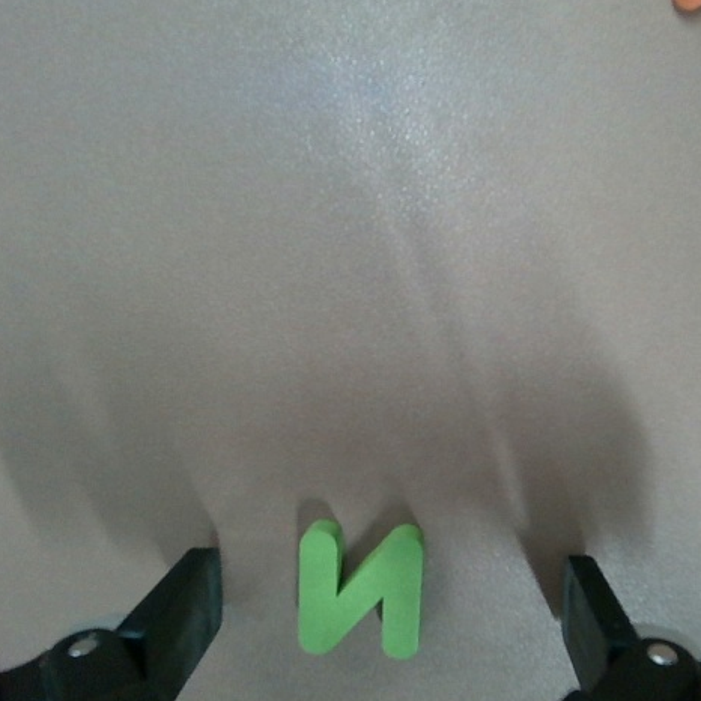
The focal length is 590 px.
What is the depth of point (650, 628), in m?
0.148
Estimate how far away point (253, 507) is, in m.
0.146
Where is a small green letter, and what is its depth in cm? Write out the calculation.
Location: (388, 576)
Edge pixels: (300, 586), (420, 592)
Span in pixels = √((420 - 300)² + (592 - 586)²) = 120 px
Actual span ≈ 2.9 cm
Depth = focal length · actual span / span in pixels = 590 · 2.9 / 120 = 14.3 cm
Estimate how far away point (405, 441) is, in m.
0.144
